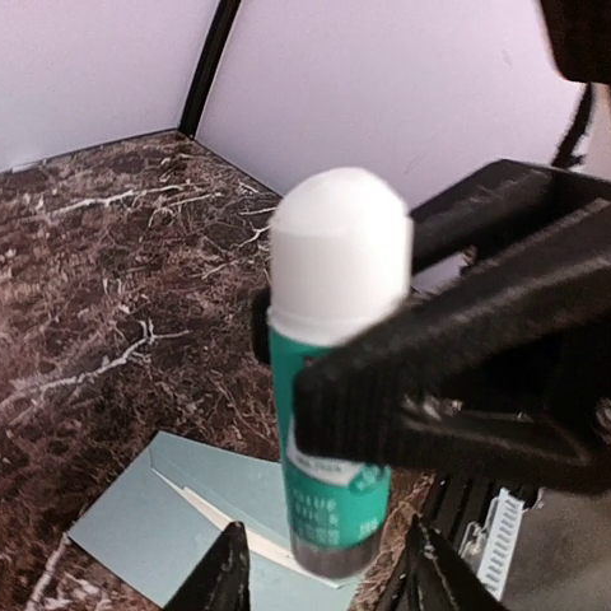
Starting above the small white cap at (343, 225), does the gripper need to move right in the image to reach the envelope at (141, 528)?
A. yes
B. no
B
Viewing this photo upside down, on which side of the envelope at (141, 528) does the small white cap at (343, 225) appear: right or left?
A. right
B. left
B
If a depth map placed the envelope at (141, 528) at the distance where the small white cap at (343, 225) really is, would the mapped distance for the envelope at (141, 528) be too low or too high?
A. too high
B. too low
B
